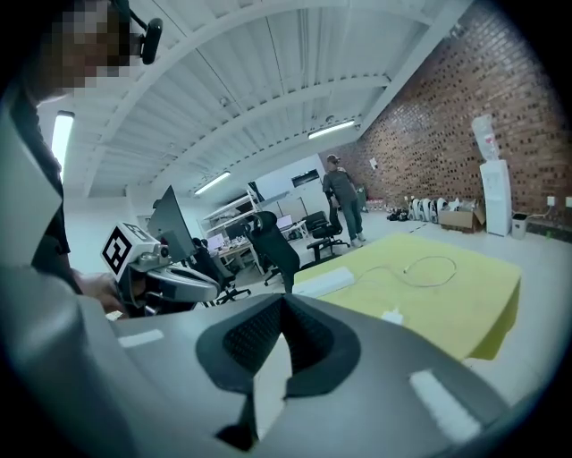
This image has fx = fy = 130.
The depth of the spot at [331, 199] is 239 cm.
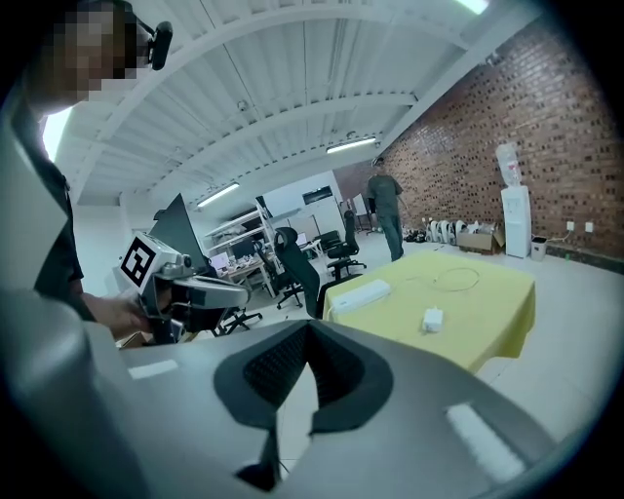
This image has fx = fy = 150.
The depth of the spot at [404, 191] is 327 cm.
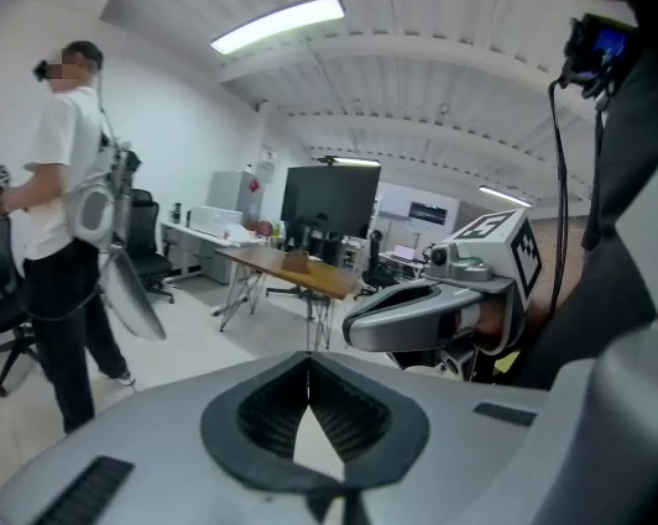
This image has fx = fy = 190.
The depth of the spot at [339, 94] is 208 cm.
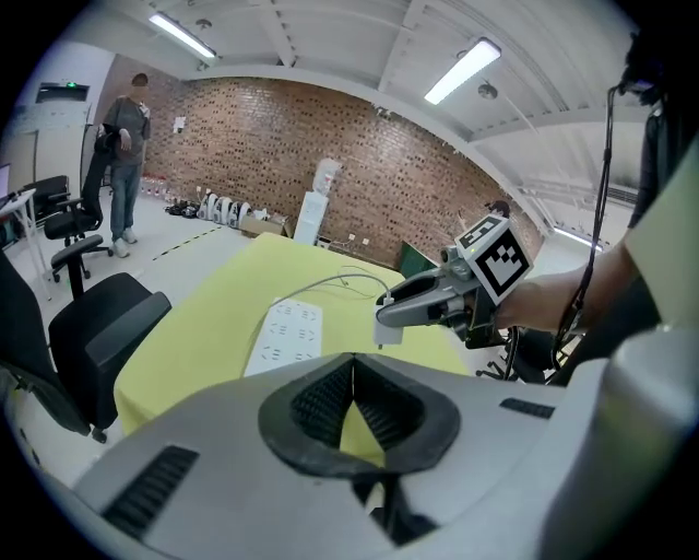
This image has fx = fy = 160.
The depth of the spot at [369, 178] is 227 cm.
